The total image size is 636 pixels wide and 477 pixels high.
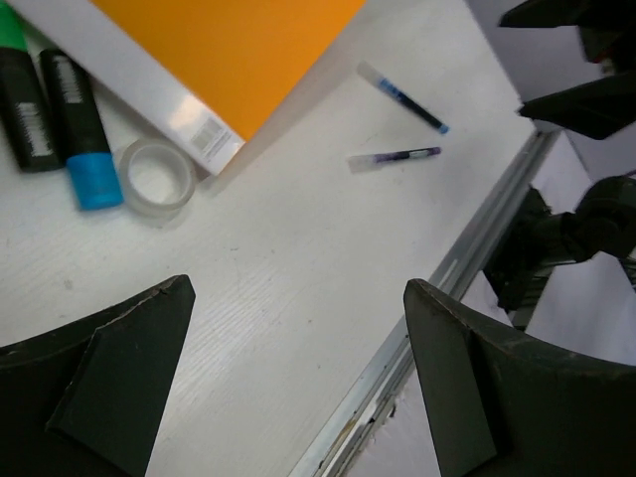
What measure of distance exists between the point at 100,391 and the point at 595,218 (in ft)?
1.619

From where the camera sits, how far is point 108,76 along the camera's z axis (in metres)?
0.256

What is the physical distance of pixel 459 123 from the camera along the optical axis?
1.669 feet

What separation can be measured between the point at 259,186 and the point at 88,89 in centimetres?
13.6

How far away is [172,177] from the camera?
28.4cm

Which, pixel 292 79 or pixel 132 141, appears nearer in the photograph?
pixel 132 141

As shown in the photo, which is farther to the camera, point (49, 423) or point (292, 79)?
point (292, 79)

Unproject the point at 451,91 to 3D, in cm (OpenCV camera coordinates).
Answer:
(18.7, -19.9, 51.3)

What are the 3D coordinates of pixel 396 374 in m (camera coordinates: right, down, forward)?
(0.080, 0.124, 0.366)

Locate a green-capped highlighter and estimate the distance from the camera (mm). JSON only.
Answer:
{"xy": [20, 109], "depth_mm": 225}

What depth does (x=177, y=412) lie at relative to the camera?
0.255 m

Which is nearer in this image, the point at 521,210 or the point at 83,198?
the point at 83,198

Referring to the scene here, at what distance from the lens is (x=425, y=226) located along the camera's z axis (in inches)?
16.95

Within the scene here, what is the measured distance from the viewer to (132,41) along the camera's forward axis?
0.857 feet

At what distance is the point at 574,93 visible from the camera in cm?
29.1

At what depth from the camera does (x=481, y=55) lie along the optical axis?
580 millimetres

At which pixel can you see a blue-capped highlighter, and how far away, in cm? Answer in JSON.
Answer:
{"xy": [75, 129], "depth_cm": 23.9}

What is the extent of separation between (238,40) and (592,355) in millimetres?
660

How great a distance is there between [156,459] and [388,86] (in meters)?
0.409
